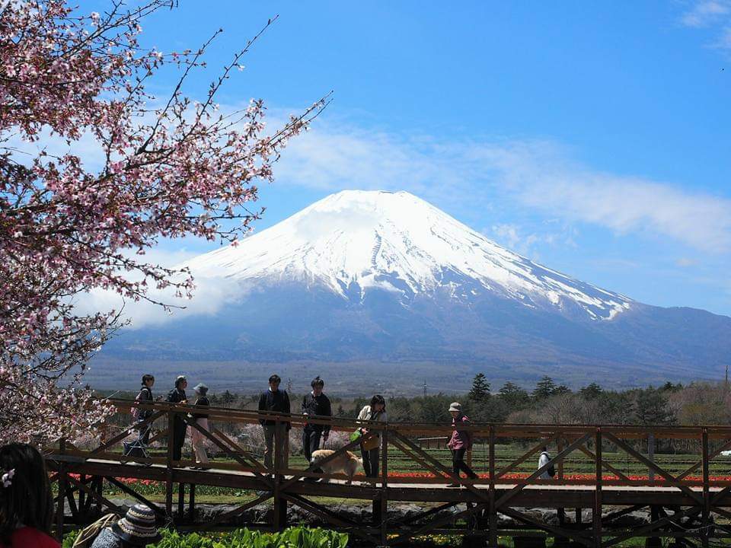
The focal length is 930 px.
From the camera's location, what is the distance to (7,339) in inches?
270

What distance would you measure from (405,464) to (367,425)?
67.4 feet

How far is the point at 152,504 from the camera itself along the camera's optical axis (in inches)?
617

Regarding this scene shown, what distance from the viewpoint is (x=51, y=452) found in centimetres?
1477

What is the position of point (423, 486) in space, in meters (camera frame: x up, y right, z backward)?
(-3.41, 0.93, -14.82)

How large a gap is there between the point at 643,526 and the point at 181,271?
1108 centimetres

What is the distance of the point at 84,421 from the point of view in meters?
7.57

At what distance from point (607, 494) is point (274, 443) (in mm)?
5332

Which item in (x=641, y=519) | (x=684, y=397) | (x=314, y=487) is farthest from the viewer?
(x=684, y=397)

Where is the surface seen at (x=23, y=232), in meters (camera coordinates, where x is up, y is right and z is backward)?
(0.26, -2.13, -5.77)

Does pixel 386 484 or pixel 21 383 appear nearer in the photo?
pixel 21 383

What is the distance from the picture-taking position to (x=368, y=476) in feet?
47.5

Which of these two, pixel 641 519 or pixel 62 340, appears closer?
pixel 62 340

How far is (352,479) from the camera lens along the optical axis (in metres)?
14.5

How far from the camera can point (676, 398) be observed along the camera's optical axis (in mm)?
55781

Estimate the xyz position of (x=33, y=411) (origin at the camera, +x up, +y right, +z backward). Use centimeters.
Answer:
(-107, -257, -719)

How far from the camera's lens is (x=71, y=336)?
7.50m

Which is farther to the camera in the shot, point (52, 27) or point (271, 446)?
point (271, 446)

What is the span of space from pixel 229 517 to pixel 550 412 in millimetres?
34044

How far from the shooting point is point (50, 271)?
22.7 ft

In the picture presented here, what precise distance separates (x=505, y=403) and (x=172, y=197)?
49573 mm

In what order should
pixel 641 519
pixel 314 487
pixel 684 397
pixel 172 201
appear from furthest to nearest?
pixel 684 397 > pixel 641 519 > pixel 314 487 > pixel 172 201

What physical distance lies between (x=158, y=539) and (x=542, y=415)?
43.4 meters
